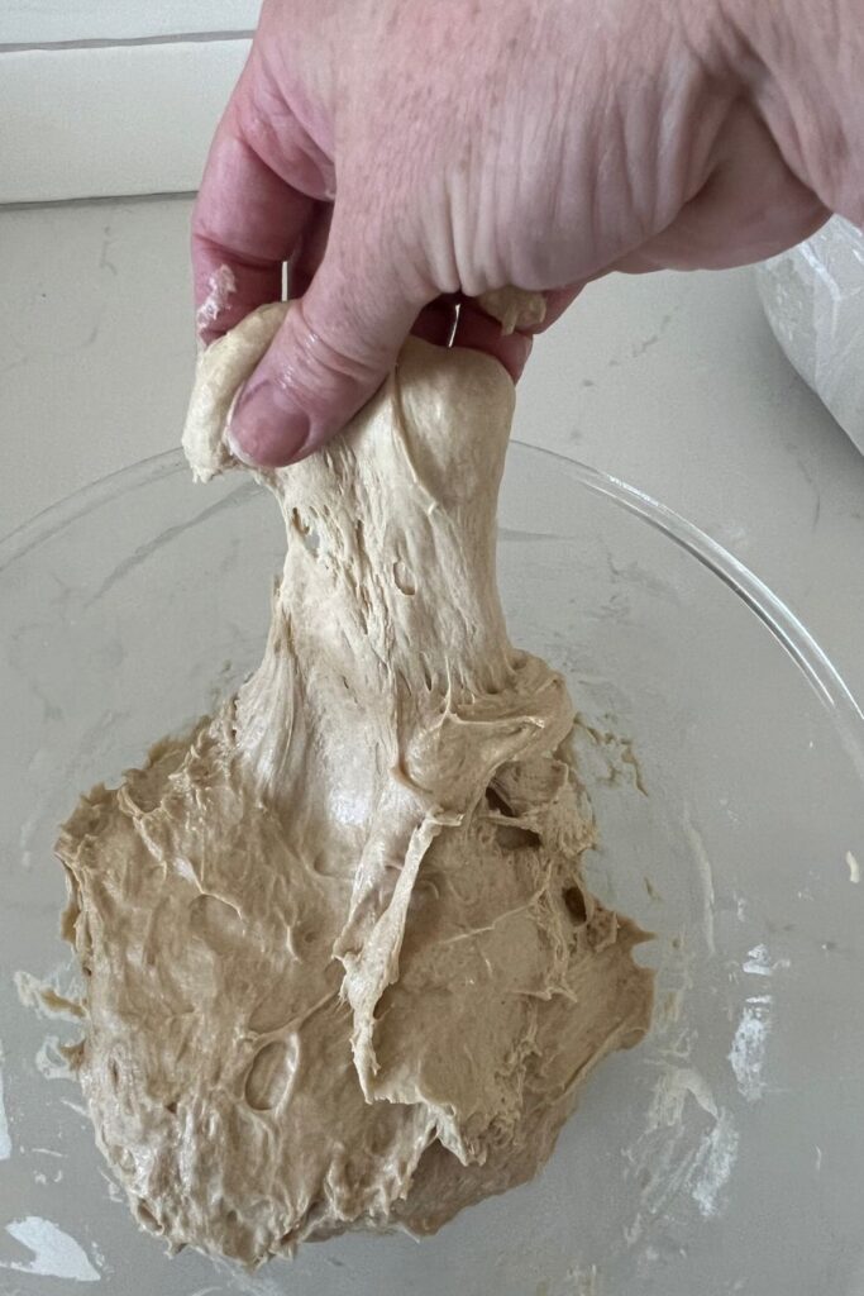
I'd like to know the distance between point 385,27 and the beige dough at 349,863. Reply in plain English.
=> It comes to 242mm.
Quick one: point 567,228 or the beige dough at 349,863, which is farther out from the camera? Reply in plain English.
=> The beige dough at 349,863 is the farther one.
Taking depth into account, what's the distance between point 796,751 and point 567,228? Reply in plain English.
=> Roughly 246mm in a straight line.
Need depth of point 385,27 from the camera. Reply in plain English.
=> 403mm, roughly.
